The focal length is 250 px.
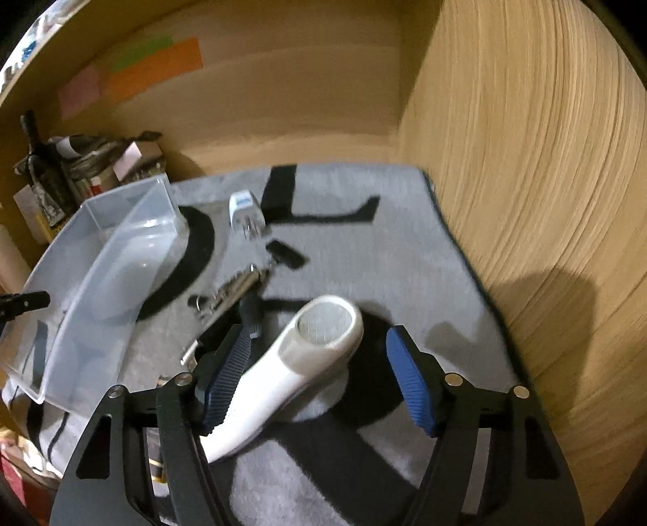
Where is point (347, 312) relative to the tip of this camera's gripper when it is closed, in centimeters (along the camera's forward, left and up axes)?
(2.1, -1.7, 1.0)

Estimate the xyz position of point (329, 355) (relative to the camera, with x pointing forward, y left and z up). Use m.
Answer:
(0.134, -0.007, -0.048)

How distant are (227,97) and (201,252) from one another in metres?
0.272

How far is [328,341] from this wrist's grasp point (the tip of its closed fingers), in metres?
0.011

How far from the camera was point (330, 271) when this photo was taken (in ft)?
0.718

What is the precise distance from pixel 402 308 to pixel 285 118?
0.346 meters

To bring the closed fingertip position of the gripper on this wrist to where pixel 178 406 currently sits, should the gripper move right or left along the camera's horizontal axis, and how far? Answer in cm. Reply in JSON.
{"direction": "left", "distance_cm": 4.1}

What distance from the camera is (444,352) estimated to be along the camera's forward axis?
15.5cm

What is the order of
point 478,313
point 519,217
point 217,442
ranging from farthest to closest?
point 478,313 > point 519,217 > point 217,442

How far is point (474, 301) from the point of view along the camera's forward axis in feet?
0.580

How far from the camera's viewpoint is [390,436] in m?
0.121

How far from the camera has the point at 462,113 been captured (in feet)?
0.559

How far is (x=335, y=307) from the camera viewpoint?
0.506ft

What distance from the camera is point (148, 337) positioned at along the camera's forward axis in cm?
17.7

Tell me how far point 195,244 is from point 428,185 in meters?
0.280

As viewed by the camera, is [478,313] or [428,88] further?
[428,88]

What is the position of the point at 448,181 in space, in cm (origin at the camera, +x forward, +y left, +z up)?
(23.0, -14.0, 9.4)

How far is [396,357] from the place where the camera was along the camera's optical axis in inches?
3.80

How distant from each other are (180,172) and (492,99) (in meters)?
0.493

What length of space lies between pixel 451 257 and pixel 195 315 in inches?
9.43

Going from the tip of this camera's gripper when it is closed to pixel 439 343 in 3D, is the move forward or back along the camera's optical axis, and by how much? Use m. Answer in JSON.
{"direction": "forward", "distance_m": 0.031}

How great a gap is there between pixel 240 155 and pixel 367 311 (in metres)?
0.360

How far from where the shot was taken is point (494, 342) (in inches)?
5.81

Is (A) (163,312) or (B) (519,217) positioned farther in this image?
(A) (163,312)

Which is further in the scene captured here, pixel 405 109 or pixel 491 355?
pixel 405 109

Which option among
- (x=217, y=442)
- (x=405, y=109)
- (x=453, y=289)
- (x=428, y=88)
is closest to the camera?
(x=217, y=442)

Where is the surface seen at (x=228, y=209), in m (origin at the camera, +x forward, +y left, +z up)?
(0.300, 0.114, 0.076)
